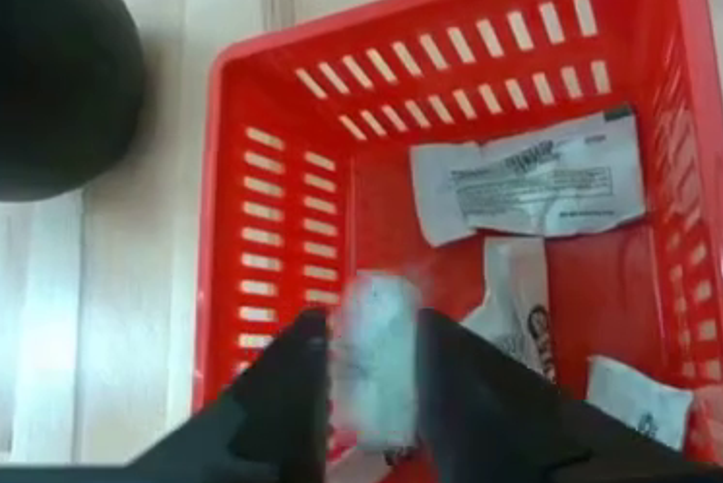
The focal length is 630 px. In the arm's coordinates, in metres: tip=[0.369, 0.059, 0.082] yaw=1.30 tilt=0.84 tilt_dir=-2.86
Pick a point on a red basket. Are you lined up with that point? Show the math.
Red basket: pixel (408, 57)
Going straight down, the gripper lands at: (491, 375)
Error right in the image: about -0.001 m
Error up in the image: about 0.073 m
Image right, in the arm's axes = (cos(yaw), sin(yaw)) = (cos(1.30), sin(1.30)) = (0.267, 0.964)
Image up, in the arm's axes = (-sin(yaw), cos(yaw)) = (-0.964, 0.267)
Move = error right * image right + error up * image up = -0.001 * (0.267, 0.964) + 0.073 * (-0.964, 0.267) = (-0.071, 0.019) m
New position = tip + move = (0.369, 0.059) + (-0.071, 0.019) = (0.298, 0.078) m
Length of the move = sqrt((-0.071)^2 + 0.019^2) = 0.073 m
Lined up (within 0.02 m)? 0.073 >= 0.02, so no
